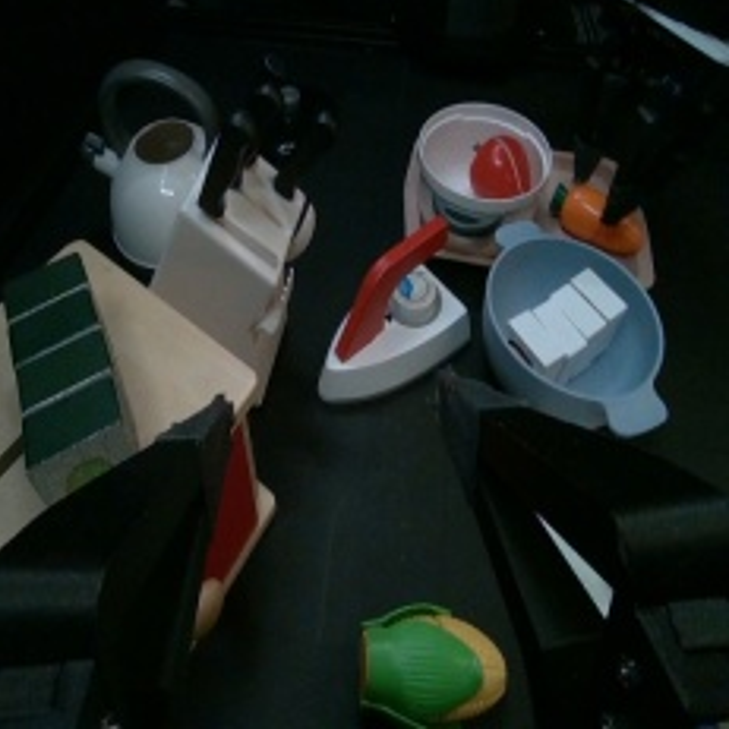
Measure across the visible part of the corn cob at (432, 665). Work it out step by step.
True span ≈ 7.4 cm
Edge pixels: (361, 665), (506, 665)
Span in pixels = 506 - 361 = 145 px
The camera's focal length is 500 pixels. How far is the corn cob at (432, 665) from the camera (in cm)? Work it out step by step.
Depth = focal length × true span / span in pixels = 500 × 7.4 / 145 = 25.5 cm
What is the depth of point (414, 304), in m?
0.372
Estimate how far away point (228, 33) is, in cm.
68.4
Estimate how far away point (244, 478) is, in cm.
27.2
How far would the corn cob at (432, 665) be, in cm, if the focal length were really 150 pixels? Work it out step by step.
Depth = focal length × true span / span in pixels = 150 × 7.4 / 145 = 7.7 cm
